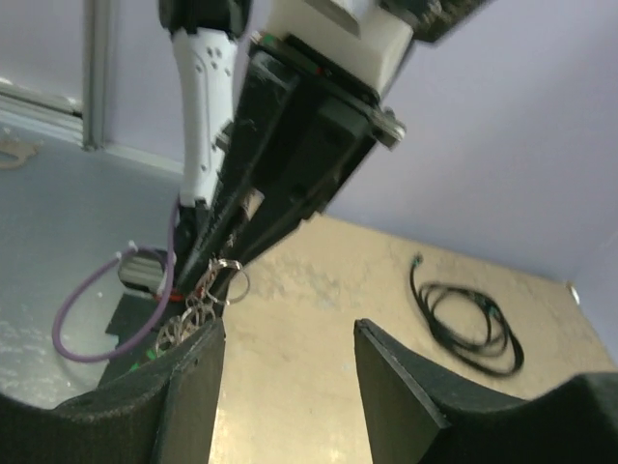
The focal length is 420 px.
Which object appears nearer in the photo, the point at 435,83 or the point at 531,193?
the point at 435,83

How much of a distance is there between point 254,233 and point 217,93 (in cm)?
32.0

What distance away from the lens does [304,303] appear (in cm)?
63.2

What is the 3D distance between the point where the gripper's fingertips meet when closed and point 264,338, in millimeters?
433

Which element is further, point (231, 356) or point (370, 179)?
point (370, 179)

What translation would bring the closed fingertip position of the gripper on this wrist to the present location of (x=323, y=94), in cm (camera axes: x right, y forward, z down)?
(1.3, 3.1, -8.6)

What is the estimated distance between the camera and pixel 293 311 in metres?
0.614

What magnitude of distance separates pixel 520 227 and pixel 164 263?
70.2 centimetres

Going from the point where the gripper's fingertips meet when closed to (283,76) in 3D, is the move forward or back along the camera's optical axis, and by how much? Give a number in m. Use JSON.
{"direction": "forward", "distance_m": 0.025}

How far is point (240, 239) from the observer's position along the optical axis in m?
0.207

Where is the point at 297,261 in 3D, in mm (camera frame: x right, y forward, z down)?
(-19, 702, 49)

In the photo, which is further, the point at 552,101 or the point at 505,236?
the point at 505,236

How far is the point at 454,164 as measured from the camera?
2.579 feet

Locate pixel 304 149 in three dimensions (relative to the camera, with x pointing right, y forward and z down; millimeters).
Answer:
(-2, 185, -36)

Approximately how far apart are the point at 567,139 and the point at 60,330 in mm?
843

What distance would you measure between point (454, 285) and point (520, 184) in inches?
9.21

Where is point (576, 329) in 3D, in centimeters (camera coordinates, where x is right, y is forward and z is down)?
(51.3, 81.0, 18.6)

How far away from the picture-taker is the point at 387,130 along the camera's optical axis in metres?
0.188

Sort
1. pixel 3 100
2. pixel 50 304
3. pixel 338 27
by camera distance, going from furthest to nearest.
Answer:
pixel 3 100 → pixel 50 304 → pixel 338 27

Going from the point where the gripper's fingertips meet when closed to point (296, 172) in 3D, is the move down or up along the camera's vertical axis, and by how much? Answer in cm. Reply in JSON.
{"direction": "up", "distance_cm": 5.5}

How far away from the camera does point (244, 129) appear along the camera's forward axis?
0.188 meters

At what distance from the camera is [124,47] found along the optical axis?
67.6cm

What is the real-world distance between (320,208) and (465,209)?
672 millimetres

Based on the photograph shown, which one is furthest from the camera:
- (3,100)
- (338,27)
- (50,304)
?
(3,100)

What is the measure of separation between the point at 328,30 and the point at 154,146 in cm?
68.6

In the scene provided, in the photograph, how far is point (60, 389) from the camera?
0.419 metres

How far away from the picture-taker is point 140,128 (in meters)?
0.761
